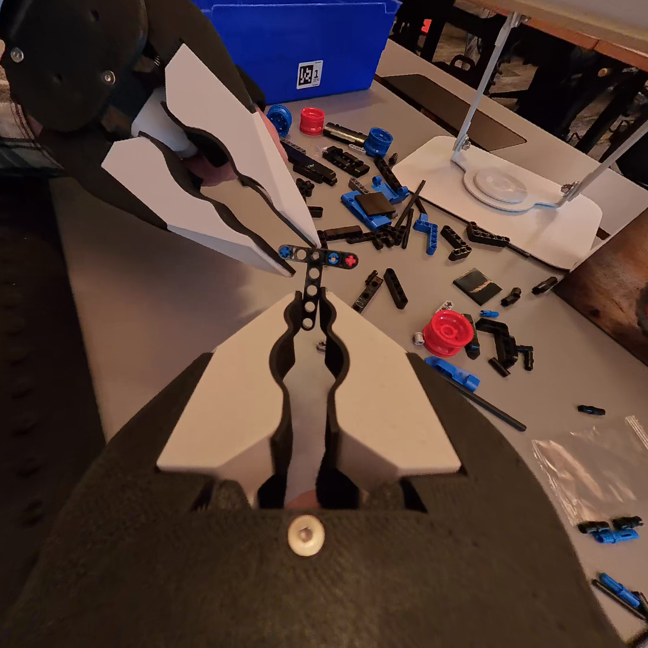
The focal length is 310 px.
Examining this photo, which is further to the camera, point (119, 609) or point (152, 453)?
point (152, 453)

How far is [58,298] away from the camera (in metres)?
0.199

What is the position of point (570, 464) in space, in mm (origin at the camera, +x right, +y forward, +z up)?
(157, 205, -90)

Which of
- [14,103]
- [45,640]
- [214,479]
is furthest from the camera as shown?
[14,103]

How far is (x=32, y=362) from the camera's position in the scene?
166 millimetres

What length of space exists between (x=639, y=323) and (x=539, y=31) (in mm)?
1848

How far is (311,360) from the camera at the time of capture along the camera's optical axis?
0.218 m

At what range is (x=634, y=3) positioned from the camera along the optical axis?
212 millimetres

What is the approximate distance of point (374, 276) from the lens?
0.264m

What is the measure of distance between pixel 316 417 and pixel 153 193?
0.153 meters

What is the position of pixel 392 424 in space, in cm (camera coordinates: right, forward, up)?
(1.6, 7.3, -2.4)

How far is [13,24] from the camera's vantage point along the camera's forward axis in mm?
125

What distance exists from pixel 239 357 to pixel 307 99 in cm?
50.0

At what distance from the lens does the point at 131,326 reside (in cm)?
20.9

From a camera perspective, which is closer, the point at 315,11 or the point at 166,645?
the point at 166,645

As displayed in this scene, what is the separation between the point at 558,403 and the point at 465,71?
2611 millimetres

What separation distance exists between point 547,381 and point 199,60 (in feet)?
0.956

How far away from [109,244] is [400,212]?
0.277m

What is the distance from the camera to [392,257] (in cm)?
29.0

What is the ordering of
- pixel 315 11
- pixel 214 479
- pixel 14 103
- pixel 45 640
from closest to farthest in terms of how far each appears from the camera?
pixel 45 640
pixel 214 479
pixel 14 103
pixel 315 11

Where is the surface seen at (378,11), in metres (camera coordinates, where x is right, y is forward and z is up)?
(0.071, 0.409, 0.415)

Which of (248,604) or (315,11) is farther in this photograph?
(315,11)

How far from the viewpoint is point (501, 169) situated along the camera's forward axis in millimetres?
393
